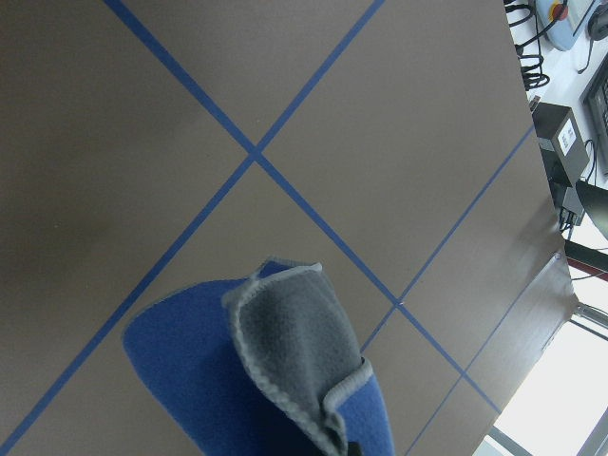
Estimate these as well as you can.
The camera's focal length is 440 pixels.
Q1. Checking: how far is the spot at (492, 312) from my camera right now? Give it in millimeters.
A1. 977 mm

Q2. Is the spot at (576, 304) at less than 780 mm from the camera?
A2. no

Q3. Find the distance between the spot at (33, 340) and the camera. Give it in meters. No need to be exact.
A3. 0.39 m

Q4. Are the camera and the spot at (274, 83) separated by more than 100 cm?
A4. no

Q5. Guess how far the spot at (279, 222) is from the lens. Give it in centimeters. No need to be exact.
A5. 52 cm

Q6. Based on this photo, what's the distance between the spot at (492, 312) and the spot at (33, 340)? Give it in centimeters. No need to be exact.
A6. 88 cm

